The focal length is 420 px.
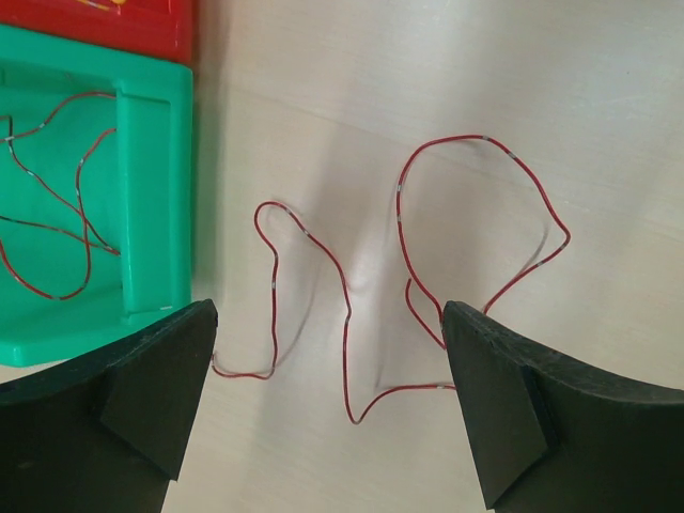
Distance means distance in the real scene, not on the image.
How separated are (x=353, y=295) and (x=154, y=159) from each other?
0.351 ft

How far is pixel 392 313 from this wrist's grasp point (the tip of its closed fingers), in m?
0.062

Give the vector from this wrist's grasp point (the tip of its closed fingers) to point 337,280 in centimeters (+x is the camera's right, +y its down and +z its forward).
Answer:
(0.2, -0.7, 5.7)

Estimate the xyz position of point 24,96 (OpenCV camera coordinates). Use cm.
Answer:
(-16.7, -8.6, 21.5)

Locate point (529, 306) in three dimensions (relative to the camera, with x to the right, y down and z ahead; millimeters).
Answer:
(84, 20, 189)

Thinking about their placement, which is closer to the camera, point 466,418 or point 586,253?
point 466,418

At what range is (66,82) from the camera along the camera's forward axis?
0.182 metres

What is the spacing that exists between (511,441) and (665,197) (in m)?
0.139

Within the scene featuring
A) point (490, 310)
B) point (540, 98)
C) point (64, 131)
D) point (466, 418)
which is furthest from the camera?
point (64, 131)

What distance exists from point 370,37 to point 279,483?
237mm

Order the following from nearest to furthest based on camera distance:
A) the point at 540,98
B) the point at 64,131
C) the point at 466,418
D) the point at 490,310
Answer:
the point at 466,418, the point at 540,98, the point at 490,310, the point at 64,131

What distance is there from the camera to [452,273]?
0.193 meters

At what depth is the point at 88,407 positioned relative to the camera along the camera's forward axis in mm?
76

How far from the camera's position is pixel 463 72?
6.88 inches

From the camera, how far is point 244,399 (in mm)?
232

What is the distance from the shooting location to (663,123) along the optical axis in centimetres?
16.3

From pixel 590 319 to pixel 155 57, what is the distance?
0.213 meters

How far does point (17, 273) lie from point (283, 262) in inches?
5.79

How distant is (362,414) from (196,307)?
0.121 m

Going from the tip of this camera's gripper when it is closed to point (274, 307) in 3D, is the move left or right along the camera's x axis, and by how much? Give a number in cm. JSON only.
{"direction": "left", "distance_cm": 3.1}

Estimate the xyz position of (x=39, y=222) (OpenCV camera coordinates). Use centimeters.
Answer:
(-17.1, -2.2, 23.2)

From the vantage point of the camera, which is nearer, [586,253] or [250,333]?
[586,253]

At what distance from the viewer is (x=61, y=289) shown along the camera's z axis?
210mm

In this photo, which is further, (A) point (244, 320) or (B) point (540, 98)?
(A) point (244, 320)

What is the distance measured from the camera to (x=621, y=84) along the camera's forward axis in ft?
0.537

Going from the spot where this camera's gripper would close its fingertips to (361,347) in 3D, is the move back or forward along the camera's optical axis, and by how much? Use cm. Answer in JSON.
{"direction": "forward", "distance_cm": 6.1}

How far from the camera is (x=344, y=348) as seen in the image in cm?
21.3
